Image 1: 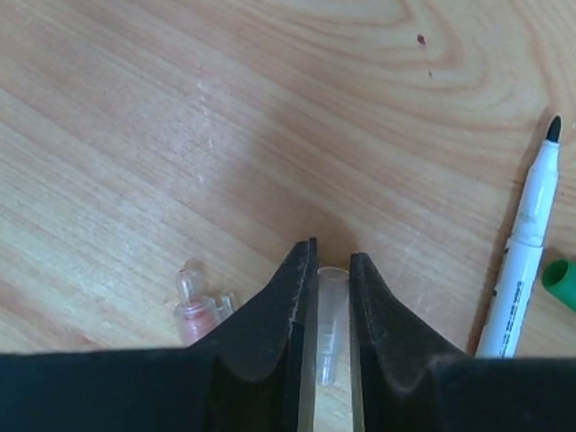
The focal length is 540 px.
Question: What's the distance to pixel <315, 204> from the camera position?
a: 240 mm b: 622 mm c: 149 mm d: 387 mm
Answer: c: 149 mm

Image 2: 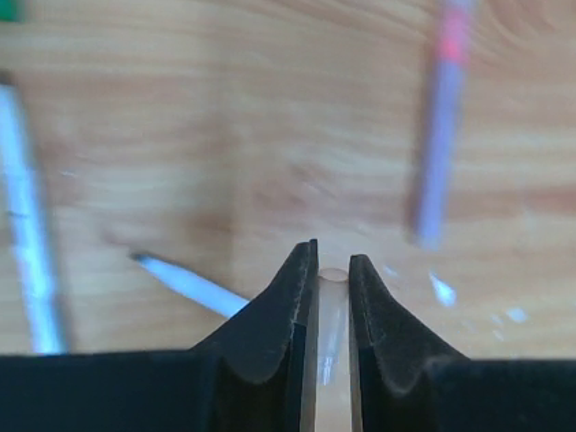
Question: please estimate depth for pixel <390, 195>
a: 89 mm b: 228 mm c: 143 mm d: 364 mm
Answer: b: 228 mm

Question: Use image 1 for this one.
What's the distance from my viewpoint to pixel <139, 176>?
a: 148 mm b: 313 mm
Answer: a: 148 mm

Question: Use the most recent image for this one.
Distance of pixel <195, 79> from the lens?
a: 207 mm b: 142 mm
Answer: a: 207 mm

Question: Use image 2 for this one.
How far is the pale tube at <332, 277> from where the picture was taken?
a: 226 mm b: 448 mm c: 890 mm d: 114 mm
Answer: a: 226 mm

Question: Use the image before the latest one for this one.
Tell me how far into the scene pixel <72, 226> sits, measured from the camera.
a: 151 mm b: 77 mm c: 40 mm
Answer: a: 151 mm

